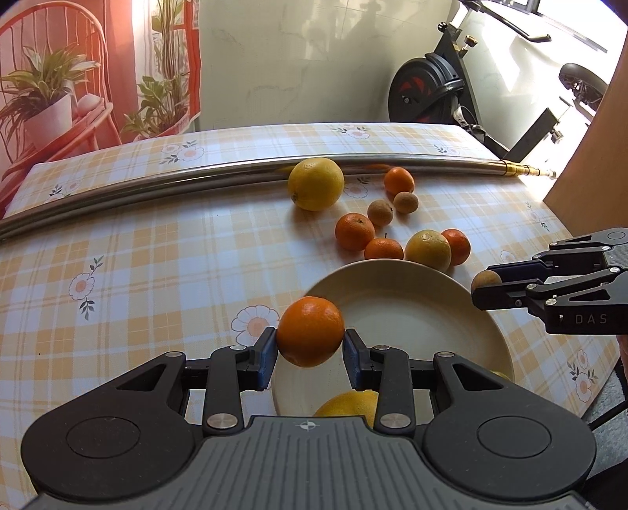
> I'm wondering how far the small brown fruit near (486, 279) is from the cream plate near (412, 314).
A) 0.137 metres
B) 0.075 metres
B) 0.075 metres
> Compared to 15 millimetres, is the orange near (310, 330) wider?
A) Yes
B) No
A) Yes
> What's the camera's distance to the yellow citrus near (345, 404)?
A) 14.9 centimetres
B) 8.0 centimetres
A) 14.9 centimetres
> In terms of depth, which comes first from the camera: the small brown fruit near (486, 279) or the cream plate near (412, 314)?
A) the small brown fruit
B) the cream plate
A) the small brown fruit
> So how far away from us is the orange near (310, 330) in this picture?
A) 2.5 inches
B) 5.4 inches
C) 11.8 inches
B) 5.4 inches
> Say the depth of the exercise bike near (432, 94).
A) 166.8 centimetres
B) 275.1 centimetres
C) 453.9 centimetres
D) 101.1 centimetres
D) 101.1 centimetres
